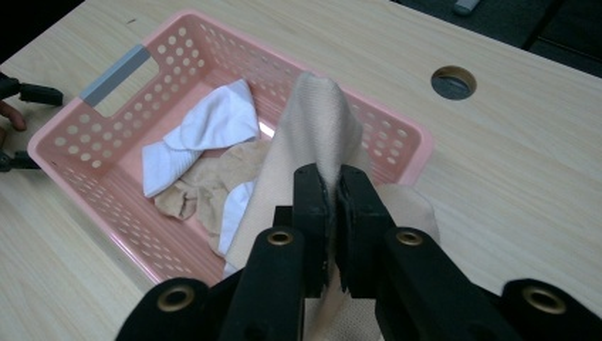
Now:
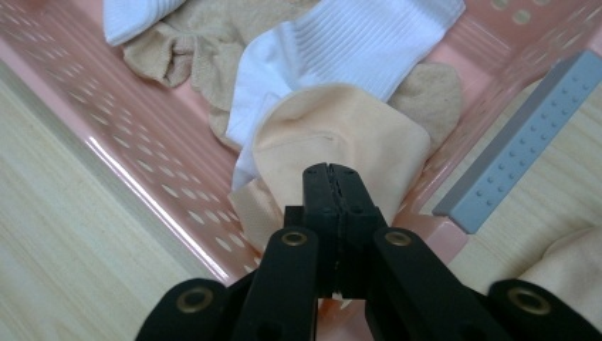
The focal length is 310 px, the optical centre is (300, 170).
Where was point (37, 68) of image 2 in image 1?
[115, 229]
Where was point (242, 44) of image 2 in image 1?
[226, 191]
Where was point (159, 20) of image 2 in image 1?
[177, 179]
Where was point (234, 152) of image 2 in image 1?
[224, 260]
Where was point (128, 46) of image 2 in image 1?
[157, 196]
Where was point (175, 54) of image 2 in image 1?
[186, 199]
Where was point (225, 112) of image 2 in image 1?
[217, 235]
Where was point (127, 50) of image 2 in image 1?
[156, 199]
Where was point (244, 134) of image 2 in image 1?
[229, 248]
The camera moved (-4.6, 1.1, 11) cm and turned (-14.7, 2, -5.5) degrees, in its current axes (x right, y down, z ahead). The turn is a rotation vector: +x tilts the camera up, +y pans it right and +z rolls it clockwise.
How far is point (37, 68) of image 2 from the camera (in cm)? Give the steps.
Match in image 1: (115, 229)
Lens distortion: small
Without the rotation = (115, 229) rotated by (14.7, -2, 5.5) degrees = (101, 131)
Shift in x = 101 − 37 = 64 px
Pixels from centre = 101 − 300 = -199 px
Depth = (focal length × move right − pixels from centre × move ahead) / shift = (310 × (-4.6) − (-199) × 11) / 64 = (-1426 − (-2189)) / 64 = 763 / 64 = 11.9 cm
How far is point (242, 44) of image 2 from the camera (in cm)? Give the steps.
Match in image 1: (226, 191)
Lens distortion: small
Without the rotation = (226, 191) rotated by (14.7, -2, 5.5) degrees = (215, 103)
Shift in y = 103 − 44 = 59 px
Pixels from centre = 103 − 170 = -67 px
Depth = (focal length × move down − pixels from centre × move ahead) / shift = (310 × 1.1 − (-67) × 11) / 59 = (341 − (-737)) / 59 = 1078 / 59 = 18.3 cm
